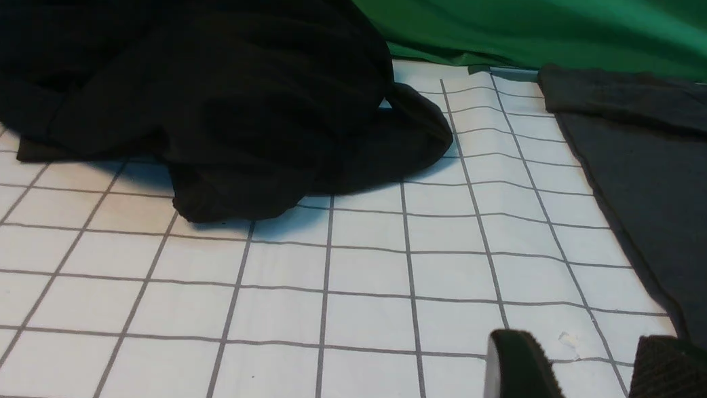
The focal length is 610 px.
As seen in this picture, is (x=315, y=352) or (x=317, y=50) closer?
(x=315, y=352)

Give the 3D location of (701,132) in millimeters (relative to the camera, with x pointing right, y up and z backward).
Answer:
(291, 56, -514)

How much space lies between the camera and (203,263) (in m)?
0.341

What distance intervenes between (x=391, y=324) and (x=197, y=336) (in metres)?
0.097

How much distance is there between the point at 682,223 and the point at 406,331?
8.78 inches

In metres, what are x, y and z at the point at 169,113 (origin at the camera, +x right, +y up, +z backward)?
(-0.101, 0.047, -0.341)

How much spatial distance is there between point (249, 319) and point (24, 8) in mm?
300

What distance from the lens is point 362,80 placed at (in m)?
0.441

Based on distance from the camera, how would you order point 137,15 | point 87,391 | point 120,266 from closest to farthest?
1. point 87,391
2. point 120,266
3. point 137,15

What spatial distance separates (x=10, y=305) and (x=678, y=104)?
53.0cm

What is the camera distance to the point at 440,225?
1.284 feet

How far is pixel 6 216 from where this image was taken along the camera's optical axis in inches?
14.29

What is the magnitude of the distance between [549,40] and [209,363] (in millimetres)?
465

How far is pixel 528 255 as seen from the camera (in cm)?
37.2

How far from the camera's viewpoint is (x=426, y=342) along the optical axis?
305 millimetres

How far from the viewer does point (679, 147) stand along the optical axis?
49.9 centimetres

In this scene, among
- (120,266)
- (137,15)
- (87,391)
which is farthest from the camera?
(137,15)

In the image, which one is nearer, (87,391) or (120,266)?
(87,391)

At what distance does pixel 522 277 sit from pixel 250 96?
0.612 feet

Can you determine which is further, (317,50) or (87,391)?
(317,50)

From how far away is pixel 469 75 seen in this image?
58.2 cm

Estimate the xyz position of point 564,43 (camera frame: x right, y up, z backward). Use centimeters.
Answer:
(20.4, 15.0, -59.8)

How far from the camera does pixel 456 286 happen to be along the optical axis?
1.124ft
